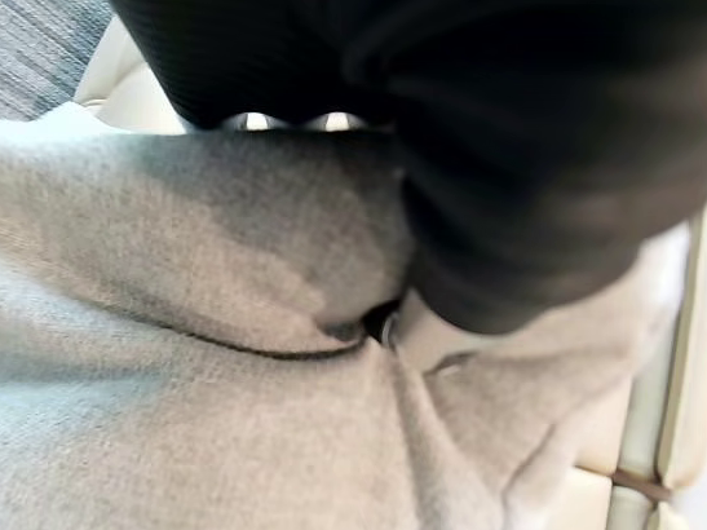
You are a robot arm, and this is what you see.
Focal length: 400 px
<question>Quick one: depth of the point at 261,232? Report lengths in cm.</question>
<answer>9 centimetres</answer>
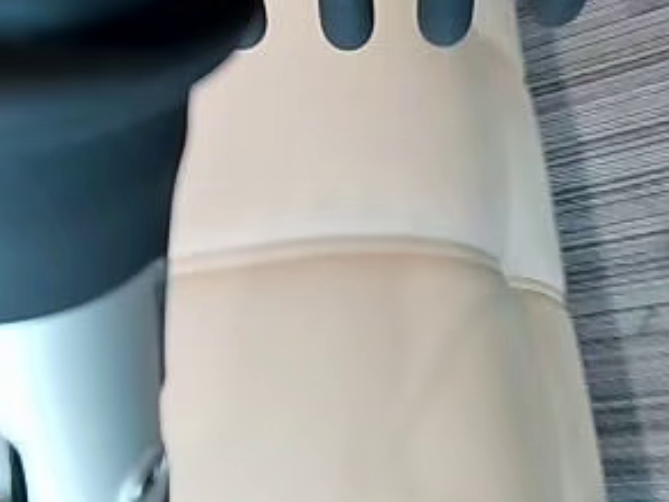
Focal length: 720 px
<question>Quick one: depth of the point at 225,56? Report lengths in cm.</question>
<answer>6 centimetres</answer>
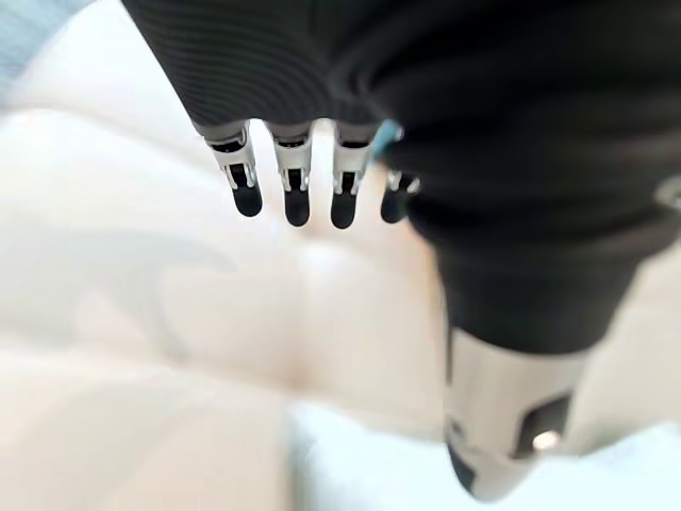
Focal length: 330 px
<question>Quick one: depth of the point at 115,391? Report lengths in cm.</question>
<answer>22 centimetres</answer>
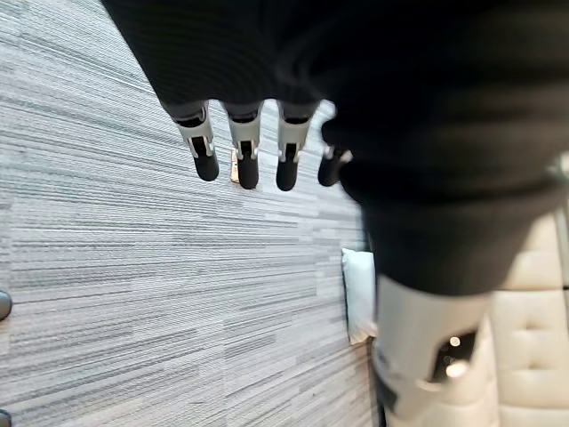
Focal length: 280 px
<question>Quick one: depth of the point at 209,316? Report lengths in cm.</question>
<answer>76 centimetres</answer>
